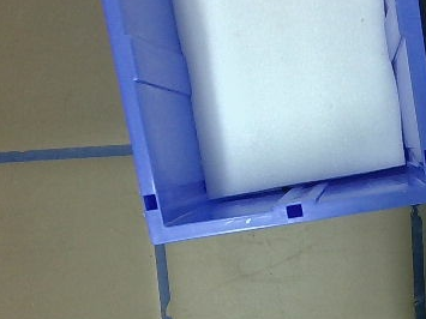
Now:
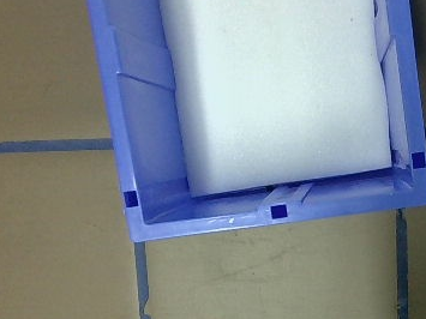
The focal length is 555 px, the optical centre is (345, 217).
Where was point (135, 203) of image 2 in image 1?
[154, 206]
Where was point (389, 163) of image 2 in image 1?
[402, 161]
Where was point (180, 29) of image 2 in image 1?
[194, 35]
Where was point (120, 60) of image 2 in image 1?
[137, 67]
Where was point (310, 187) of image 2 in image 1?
[324, 187]
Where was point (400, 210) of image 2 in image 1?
[414, 207]
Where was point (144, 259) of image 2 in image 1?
[164, 261]
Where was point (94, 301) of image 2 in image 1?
[117, 304]
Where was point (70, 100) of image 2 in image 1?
[89, 108]
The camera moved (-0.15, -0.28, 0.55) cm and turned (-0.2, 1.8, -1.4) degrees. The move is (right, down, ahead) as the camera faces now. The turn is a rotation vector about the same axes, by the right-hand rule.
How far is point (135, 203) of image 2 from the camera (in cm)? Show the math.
In image 1: (154, 206)
Lens distortion: small
Corrected for the turn = (154, 206) rotated by (0.2, -1.8, 1.4) degrees = (135, 199)
Shift in y = 199 - 203 = -4 px, too small to triangulate
Depth ≈ 36.0 cm
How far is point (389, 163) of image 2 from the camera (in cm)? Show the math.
In image 1: (402, 161)
Lens distortion: small
Corrected for the turn = (402, 161) rotated by (0.2, -1.8, 1.4) degrees = (386, 160)
Shift in x = 386 - 389 = -3 px, too small to triangulate
Depth ≈ 46.3 cm
